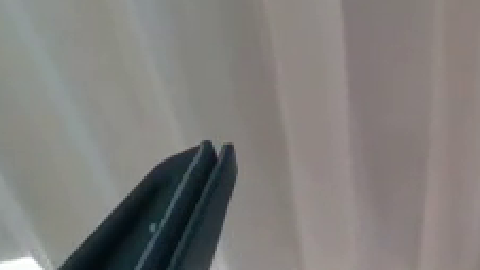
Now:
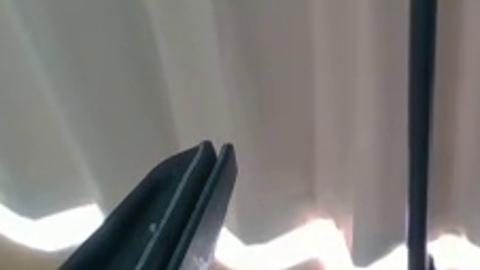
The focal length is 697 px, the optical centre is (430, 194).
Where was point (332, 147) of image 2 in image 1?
[437, 238]
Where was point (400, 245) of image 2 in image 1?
out of view
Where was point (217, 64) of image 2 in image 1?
[347, 178]
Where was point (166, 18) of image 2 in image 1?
[305, 139]
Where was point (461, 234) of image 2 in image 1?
out of view
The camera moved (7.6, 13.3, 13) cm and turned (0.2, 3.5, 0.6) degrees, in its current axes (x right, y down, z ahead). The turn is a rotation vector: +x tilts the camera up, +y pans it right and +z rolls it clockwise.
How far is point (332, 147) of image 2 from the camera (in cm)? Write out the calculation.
In image 1: (437, 238)
Lens distortion: small
Corrected for the turn = (437, 238) rotated by (-0.2, -3.5, -0.6) degrees = (395, 241)
Disparity in y = 241 - 147 = 94 px
Pixels from centre = 241 - 194 = 47 px
Depth = (focal length * move down - pixels from centre * move ahead) / disparity = (697 * 13.3 - 47 * 13) / 94 = (9270.1 - 611) / 94 = 8659.1 / 94 = 92.1 cm
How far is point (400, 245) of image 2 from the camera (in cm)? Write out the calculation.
In image 1: out of view, so can't triangulate
Depth by eye ≈ 99.0 cm
